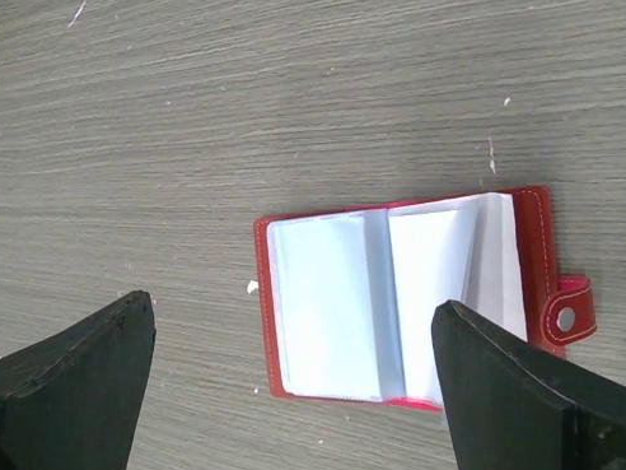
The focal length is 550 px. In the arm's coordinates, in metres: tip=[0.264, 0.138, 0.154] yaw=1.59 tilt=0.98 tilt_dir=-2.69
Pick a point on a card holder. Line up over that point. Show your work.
Card holder: at (397, 299)
Going straight down, the gripper lands at: (434, 278)
Gap right in the picture ≈ -0.022 m
Gap up in the picture ≈ -0.012 m
Picture right, in the arm's axes = (cos(yaw), sin(yaw)) = (cos(1.59), sin(1.59)) = (-0.019, 1.000)
Picture up, in the arm's axes = (-sin(yaw), cos(yaw)) = (-1.000, -0.019)
Move = gap right · picture right + gap up · picture up = -0.022 · (-0.019, 1.000) + (-0.012) · (-1.000, -0.019) = (0.012, -0.022) m
Goal = tip + move = (0.264, 0.138) + (0.012, -0.022) = (0.276, 0.116) m
Distance to move = √(0.012² + (-0.022)²) = 0.025 m
Lined up to begin with (within 0.02 m)? 0.025 ≥ 0.02, so no
